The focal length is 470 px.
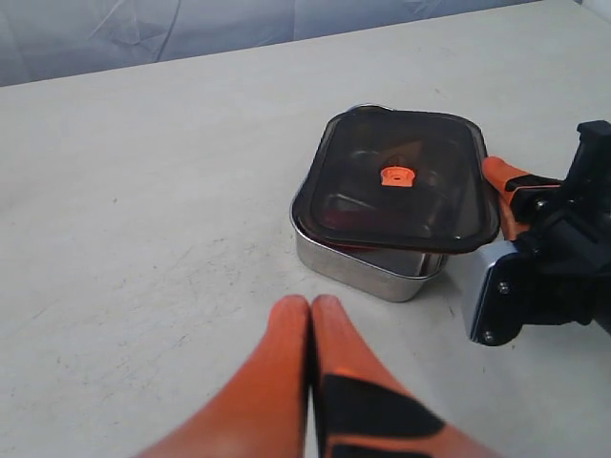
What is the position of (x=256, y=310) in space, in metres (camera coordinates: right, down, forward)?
(-0.044, 0.094, 0.429)

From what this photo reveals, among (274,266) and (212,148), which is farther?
(212,148)

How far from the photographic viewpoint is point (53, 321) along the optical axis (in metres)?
0.408

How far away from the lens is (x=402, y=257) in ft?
1.346

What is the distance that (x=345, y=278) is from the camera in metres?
0.441

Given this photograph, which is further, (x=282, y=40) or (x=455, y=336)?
(x=282, y=40)

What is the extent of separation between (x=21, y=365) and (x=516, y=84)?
2.331ft

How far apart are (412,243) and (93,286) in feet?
0.948

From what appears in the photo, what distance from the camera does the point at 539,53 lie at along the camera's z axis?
0.778m

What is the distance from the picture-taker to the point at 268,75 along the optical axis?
0.683 m

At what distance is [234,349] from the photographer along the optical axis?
40.3 cm

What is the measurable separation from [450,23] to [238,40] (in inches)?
14.62

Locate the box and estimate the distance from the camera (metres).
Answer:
(368, 270), 0.413 metres

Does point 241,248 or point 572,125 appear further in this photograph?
point 572,125

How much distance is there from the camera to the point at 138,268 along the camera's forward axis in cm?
44.8

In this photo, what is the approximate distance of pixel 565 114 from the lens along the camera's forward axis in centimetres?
67.1

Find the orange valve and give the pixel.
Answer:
[396, 176]

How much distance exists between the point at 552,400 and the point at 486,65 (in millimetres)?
522

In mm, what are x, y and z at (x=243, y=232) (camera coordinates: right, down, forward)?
(-62, 26, 487)
